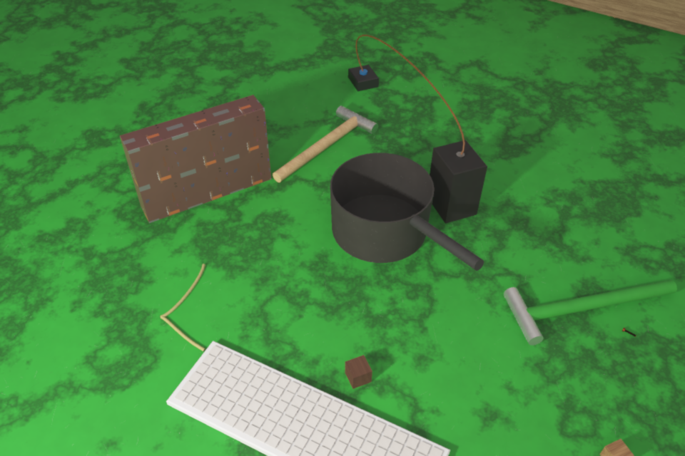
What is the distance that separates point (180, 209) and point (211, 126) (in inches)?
7.95

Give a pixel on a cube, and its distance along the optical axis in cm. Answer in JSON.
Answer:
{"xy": [358, 371], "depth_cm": 105.4}

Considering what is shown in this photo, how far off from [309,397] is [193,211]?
511 mm

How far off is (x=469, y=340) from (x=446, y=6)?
1.226m

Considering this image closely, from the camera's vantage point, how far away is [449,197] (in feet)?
4.206

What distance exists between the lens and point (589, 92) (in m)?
1.669

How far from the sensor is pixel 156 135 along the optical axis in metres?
1.229

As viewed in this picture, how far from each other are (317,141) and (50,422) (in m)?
0.796

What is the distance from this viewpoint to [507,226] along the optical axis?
1.334m

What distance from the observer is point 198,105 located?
1.618 metres

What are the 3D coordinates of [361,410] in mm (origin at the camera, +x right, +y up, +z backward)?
(30, -289, -1028)

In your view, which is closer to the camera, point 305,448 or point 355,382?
point 305,448

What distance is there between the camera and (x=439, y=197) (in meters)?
1.327

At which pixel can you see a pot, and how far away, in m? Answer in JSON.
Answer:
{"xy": [386, 200], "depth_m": 1.378}

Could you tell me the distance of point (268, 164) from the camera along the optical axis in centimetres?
139.6

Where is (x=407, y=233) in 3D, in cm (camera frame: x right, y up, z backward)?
(12.2, -1.0, -121.5)

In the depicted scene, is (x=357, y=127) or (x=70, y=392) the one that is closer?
(x=70, y=392)

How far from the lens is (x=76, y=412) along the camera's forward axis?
1.036 m

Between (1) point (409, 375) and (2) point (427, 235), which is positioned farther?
(2) point (427, 235)
